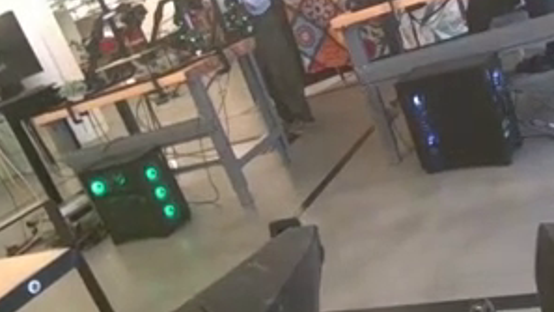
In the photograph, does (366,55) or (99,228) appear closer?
(366,55)

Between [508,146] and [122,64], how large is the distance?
2.283 m

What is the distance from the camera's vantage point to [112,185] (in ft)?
11.834

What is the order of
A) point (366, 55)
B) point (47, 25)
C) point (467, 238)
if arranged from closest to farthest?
point (467, 238)
point (366, 55)
point (47, 25)

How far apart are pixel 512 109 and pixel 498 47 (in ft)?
0.984

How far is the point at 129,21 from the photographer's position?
3.710m

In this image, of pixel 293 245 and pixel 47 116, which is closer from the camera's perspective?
pixel 293 245

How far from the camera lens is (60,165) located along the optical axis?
3.881 m

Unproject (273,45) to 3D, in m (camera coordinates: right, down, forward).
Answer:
(-0.011, -0.688, 3.848)

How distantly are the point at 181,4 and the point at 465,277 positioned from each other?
243.5 cm

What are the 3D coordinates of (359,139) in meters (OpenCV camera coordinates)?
(0.536, -0.109, 3.898)

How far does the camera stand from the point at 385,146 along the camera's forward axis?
3.474m

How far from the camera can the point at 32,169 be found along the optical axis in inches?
156.15

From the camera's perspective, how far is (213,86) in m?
3.677

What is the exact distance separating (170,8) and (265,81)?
2.307ft

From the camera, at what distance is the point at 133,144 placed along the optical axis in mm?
3673

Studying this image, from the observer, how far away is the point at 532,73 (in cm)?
292.1

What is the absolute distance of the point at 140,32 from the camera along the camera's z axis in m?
3.709

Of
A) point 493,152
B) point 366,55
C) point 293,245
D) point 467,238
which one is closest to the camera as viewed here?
point 293,245

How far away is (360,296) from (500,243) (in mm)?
546

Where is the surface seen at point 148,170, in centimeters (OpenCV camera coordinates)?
(-68.7, 8.1, 350.0)

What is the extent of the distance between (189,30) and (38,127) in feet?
3.505

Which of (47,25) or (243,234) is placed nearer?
(243,234)
